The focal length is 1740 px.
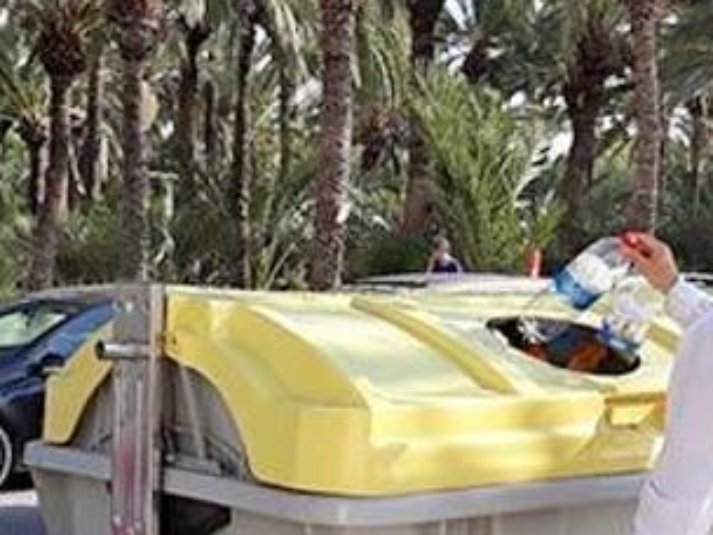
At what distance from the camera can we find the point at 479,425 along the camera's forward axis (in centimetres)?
322

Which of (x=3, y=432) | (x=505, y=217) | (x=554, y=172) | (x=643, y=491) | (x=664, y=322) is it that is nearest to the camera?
(x=643, y=491)

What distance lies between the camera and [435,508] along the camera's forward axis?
310 cm

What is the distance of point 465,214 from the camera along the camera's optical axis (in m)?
23.9

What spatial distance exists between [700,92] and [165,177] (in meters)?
9.90

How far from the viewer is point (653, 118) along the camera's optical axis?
23339 millimetres

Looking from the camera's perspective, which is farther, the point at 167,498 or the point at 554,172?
the point at 554,172

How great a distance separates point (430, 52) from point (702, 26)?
4369mm

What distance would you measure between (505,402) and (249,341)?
0.50 m

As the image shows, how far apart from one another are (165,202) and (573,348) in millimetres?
24796

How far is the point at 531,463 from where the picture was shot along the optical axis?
3.26 m

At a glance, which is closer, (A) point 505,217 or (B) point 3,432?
(B) point 3,432

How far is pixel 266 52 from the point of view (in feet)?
102

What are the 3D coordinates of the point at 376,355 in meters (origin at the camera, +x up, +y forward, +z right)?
(-0.17, 3.33, 0.04)

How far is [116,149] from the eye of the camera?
36.7 meters

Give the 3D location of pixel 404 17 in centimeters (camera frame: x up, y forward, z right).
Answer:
(367, 2578, 72)

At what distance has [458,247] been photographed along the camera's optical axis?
24.1m

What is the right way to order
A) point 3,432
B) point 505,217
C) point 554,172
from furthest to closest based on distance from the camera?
1. point 554,172
2. point 505,217
3. point 3,432

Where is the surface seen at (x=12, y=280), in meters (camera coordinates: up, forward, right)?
(-0.20, 26.26, -5.13)

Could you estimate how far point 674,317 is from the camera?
362 cm

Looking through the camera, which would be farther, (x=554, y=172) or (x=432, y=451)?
(x=554, y=172)

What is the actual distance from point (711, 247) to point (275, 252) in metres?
6.58

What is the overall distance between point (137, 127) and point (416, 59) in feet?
19.0
